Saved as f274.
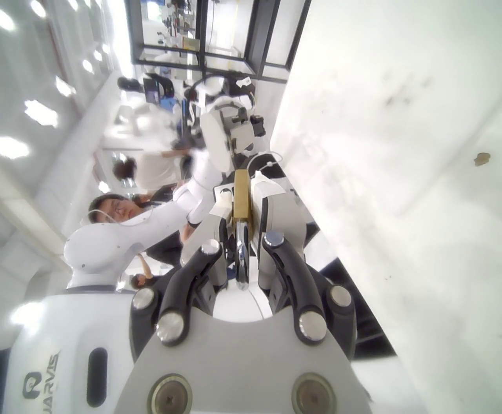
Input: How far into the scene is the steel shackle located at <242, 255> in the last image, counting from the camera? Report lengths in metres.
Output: 0.10
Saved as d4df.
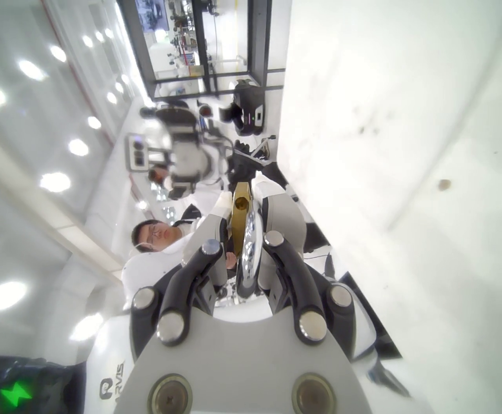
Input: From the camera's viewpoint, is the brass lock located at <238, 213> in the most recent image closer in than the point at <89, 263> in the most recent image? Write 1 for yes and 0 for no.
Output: 1
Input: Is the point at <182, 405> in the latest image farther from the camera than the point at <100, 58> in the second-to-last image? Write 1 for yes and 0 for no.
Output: 0
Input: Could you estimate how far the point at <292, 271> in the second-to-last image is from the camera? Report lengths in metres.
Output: 0.07
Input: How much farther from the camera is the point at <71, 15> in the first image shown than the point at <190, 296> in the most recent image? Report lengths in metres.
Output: 3.10
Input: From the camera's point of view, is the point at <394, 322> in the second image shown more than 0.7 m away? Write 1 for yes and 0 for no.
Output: 0
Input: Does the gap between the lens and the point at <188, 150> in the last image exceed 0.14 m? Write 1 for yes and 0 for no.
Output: 1
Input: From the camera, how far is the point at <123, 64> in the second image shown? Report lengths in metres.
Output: 4.19
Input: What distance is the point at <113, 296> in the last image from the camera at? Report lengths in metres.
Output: 4.06
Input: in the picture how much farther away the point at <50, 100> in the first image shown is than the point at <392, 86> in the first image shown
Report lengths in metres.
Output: 3.18
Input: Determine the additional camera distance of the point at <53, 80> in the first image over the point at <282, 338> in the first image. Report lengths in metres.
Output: 3.30
